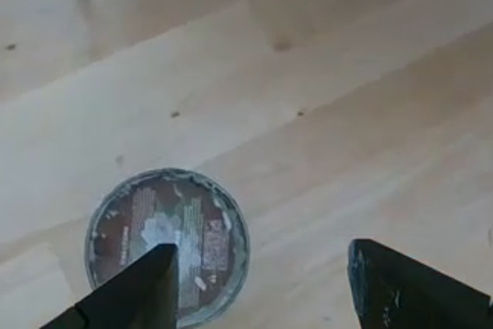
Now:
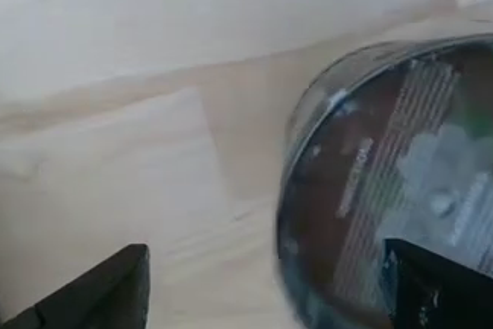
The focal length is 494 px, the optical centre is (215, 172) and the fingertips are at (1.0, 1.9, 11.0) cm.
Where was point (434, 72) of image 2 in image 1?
[144, 192]
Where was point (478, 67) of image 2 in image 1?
[160, 186]
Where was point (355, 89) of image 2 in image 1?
[110, 202]
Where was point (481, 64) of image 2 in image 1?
[161, 185]
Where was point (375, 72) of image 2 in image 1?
[120, 195]
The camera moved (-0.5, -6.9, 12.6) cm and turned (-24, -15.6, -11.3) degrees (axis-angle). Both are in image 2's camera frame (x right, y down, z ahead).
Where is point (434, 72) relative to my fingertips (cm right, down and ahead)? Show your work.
In image 1: (144, 192)
Lens distortion: small
Without the rotation = (144, 192) rotated by (24, 15.6, 11.3) degrees = (299, -26)
Shift in x = 299 - 434 = -135 px
Pixels from centre = 299 - 215 = 84 px
Depth = (focal length * move right - pixels from centre * move ahead) / shift = (494 * (-0.5) - 84 * 12.6) / (-135) = (-247 - 1058.4) / (-135) = -1305.4 / (-135) = 9.7 cm
Right of the camera = (x - centre x) * depth / focal length = (434 - 215) * 9.7 / 494 = 4.3 cm
Down from the camera = (y - centre y) * depth / focal length = (72 - 172) * 9.7 / 494 = -2.0 cm
From the fingertips = (right, down, depth) - fingertips = (4.3, -2.0, 9.7) - (1.0, 1.9, 11.0) = (3.3, -3.9, -1.3) cm
Between the fingers? no
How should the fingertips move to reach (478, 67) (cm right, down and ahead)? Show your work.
In image 1: (160, 186)
Lens distortion: small
Without the rotation = (160, 186) rotated by (24, 15.6, 11.3) degrees = (318, -30)
Shift in x = 318 - 478 = -160 px
Pixels from centre = 318 - 215 = 103 px
Depth = (focal length * move right - pixels from centre * move ahead) / shift = (494 * (-0.5) - 103 * 12.6) / (-160) = (-247 - 1297.8) / (-160) = -1544.8 / (-160) = 9.7 cm
Right of the camera = (x - centre x) * depth / focal length = (478 - 215) * 9.7 / 494 = 5.2 cm
Down from the camera = (y - centre y) * depth / focal length = (67 - 172) * 9.7 / 494 = -2.1 cm
From the fingertips = (right, down, depth) - fingertips = (5.2, -2.1, 9.7) - (1.0, 1.9, 11.0) = (4.2, -4.0, -1.3) cm
Between the fingers? no
